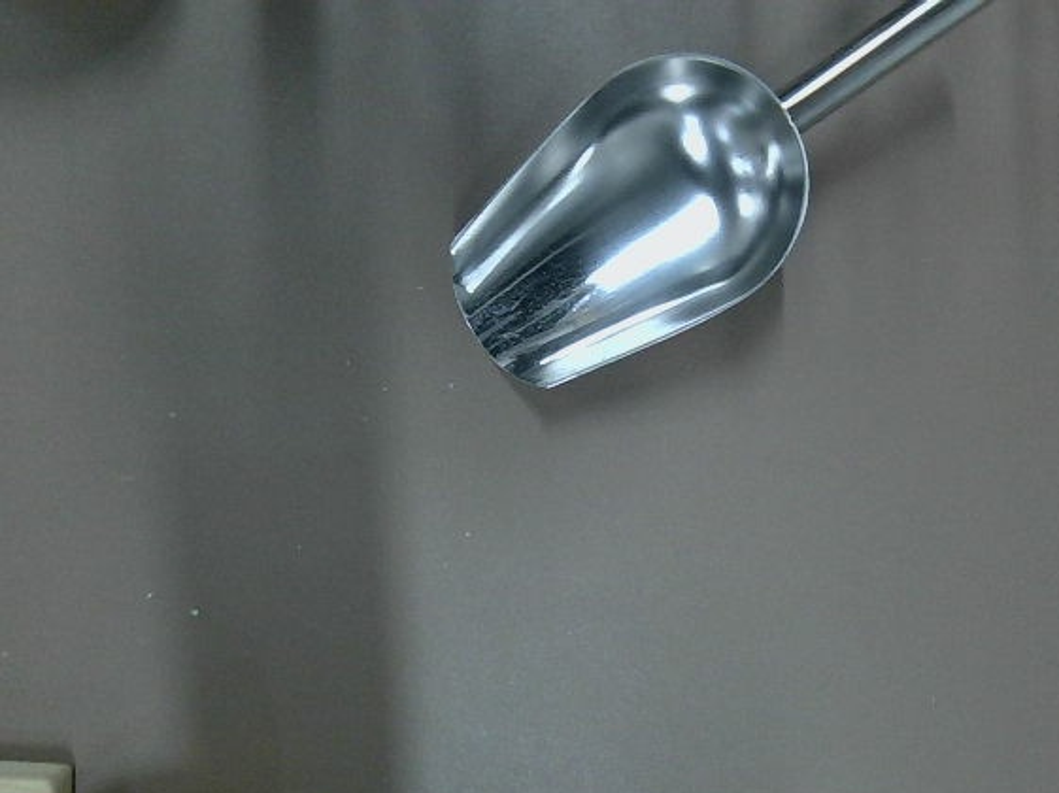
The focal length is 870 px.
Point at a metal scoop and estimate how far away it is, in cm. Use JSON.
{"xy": [655, 208], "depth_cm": 34.2}
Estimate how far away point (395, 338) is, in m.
0.361
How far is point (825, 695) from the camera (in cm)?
37.8
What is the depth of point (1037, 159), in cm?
37.2
